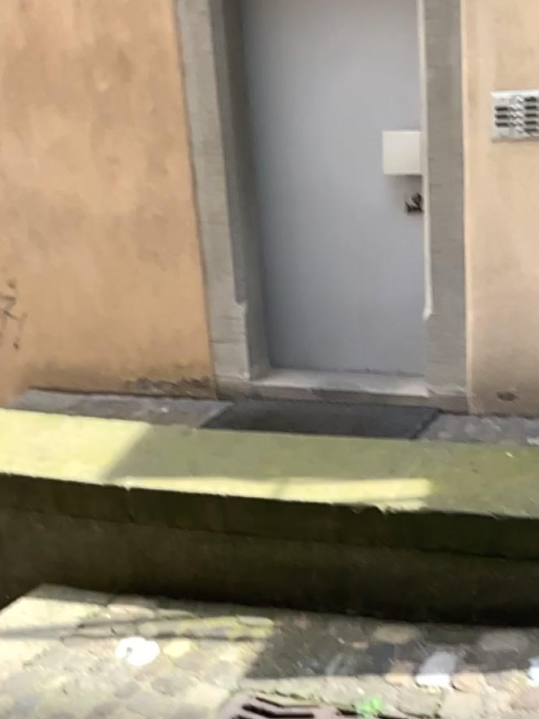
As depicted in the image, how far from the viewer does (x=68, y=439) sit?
4102 mm

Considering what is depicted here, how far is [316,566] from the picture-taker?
355 cm

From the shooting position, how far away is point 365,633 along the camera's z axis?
11.4 ft

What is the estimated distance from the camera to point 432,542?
134 inches

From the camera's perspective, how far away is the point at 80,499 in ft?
12.6
